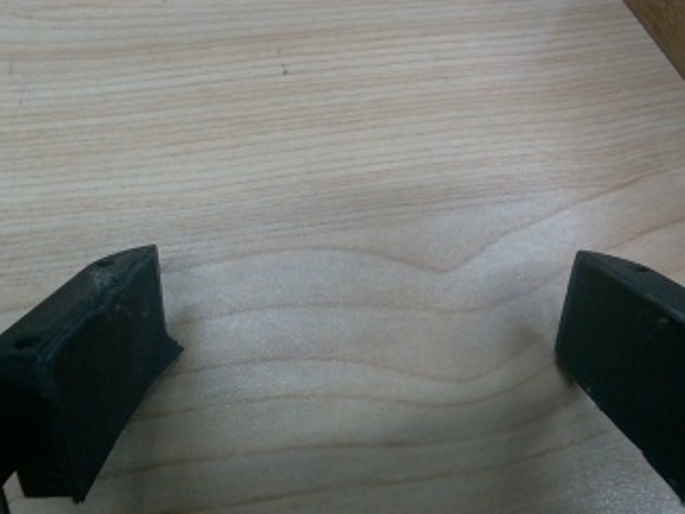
whether the spot at 35,56 is farther from the viewer than the spot at 247,330
Write 1 for yes and 0 for no. Answer: 1
Checking: how far is the spot at 272,416 from my camera right now (inches)? Answer: Looks like 3.7 in.
Range to the spot at 529,185 (inches)? Answer: It's 4.8 in away.
